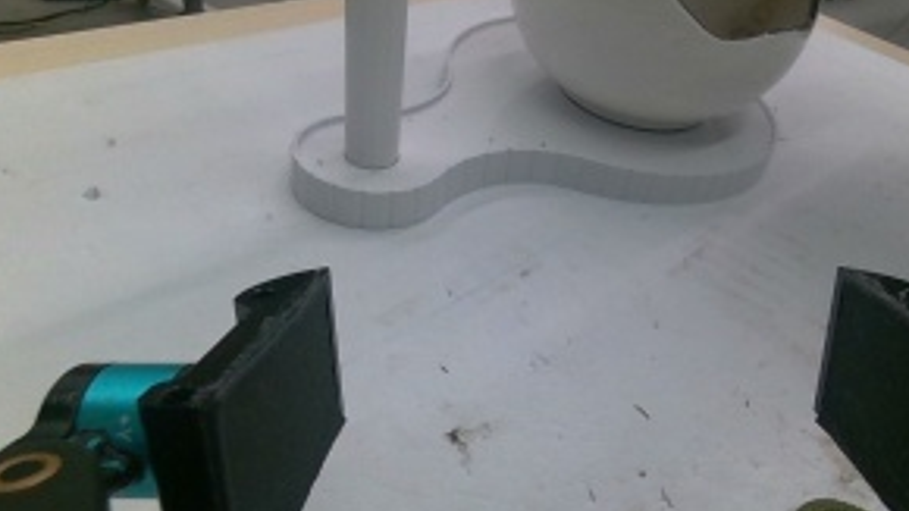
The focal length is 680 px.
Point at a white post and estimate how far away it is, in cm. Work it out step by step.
Pixel: (380, 17)
Opposite edges: (346, 48), (402, 48)
Size in pixels = 402 - 346 = 56 px
Actual size: about 1.8 cm
Depth = focal length * actual size / size in pixels = 680 * 1.8 / 56 = 21.9 cm
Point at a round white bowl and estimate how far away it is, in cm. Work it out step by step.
Pixel: (615, 36)
Opposite edges: (518, 18), (801, 48)
Size in pixels = sqrt((801 - 518)^2 + (48 - 18)^2) = 285 px
Actual size: about 11.8 cm
Depth = focal length * actual size / size in pixels = 680 * 11.8 / 285 = 28.2 cm
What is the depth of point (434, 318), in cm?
21.7
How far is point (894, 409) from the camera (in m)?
0.089
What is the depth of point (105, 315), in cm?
19.3
